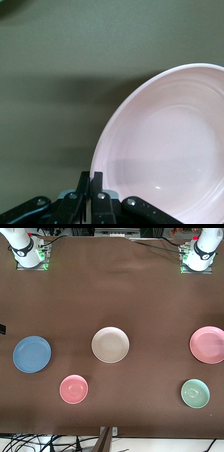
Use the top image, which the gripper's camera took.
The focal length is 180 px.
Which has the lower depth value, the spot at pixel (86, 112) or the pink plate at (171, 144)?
The pink plate at (171, 144).

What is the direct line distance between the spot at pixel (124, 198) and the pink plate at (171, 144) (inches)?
2.8 inches.

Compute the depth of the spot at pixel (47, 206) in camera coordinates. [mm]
105 millimeters.

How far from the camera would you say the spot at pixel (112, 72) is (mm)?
201 millimeters.

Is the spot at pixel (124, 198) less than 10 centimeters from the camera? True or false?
False.

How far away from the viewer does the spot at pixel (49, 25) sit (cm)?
18.5 centimeters.

